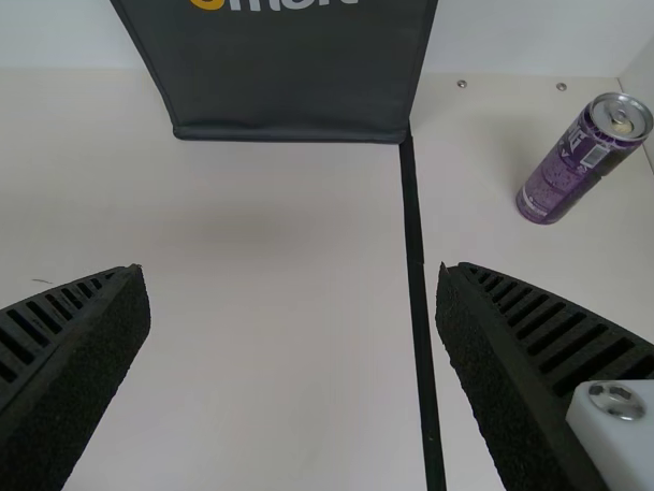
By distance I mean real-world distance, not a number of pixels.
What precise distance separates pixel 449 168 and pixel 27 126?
0.55 m

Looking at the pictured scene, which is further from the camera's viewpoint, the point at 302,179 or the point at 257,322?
the point at 302,179

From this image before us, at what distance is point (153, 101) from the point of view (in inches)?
22.31

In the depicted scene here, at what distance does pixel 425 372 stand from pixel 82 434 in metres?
0.38

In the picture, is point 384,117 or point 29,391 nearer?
point 29,391

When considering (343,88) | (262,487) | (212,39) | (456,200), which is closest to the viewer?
(262,487)

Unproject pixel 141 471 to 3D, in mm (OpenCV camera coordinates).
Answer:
(-169, 205, 376)

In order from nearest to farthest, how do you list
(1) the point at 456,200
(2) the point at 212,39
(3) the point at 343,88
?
1. (2) the point at 212,39
2. (3) the point at 343,88
3. (1) the point at 456,200

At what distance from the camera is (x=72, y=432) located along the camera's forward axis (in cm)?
7.7

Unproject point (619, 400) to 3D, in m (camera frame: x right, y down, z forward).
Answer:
(0.044, 0.023, 0.063)

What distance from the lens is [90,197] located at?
500 millimetres

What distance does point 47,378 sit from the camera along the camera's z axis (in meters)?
0.07

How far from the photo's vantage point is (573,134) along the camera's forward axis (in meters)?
0.40

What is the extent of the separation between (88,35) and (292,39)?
0.32 metres

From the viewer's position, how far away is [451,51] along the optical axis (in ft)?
1.88

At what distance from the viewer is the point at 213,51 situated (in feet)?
1.40

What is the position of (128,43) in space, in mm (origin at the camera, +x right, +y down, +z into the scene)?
(-267, -271, 561)

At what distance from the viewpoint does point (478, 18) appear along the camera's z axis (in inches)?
20.87

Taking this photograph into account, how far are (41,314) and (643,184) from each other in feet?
2.10

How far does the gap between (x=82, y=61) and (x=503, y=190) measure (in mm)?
593

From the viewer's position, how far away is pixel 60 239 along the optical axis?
1.558ft

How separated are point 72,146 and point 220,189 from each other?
0.21 m

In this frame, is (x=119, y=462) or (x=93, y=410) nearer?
(x=93, y=410)
